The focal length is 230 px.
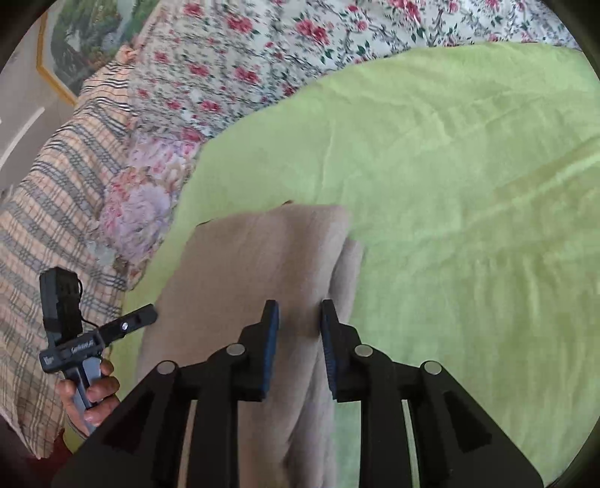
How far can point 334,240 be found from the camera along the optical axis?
0.153 meters

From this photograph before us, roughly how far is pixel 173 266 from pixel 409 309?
1.232 ft

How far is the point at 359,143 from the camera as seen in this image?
0.766ft

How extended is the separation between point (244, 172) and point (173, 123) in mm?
351

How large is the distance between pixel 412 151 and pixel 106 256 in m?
0.717

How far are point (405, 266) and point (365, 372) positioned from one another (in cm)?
11.3

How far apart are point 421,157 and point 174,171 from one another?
1.811 ft

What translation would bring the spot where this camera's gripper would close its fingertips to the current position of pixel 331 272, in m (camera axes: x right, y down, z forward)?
(0.021, -0.020, 0.016)

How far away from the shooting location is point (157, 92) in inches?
15.35

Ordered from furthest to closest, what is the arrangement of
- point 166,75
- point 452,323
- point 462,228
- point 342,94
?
1. point 166,75
2. point 342,94
3. point 462,228
4. point 452,323

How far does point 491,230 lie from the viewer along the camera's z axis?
129 millimetres

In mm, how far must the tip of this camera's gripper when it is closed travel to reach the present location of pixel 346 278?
46

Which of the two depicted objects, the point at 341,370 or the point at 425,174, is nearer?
the point at 341,370

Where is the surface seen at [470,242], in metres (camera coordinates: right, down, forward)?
(0.131, -0.004, 0.138)

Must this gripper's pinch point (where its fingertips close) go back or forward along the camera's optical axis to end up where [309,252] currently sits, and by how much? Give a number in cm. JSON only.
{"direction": "forward", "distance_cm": 2.1}

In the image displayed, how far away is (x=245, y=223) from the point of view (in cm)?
20.8

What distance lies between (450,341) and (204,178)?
0.487 meters

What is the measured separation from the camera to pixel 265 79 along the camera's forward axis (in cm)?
32.8

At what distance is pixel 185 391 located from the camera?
0.208ft

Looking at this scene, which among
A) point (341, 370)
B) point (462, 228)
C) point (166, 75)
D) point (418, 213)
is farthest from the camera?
point (166, 75)

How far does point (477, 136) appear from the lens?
0.151 metres

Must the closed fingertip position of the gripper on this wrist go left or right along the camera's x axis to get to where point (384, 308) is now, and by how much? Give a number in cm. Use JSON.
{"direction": "right", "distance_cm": 6.2}

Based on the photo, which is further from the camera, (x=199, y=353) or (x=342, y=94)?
(x=342, y=94)

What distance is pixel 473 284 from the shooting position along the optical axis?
124 mm

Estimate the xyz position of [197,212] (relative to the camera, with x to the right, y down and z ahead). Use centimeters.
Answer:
(-19.0, -6.7, 40.8)

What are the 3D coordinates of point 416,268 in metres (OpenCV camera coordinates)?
(0.089, 0.016, 0.157)

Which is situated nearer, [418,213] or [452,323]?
[452,323]
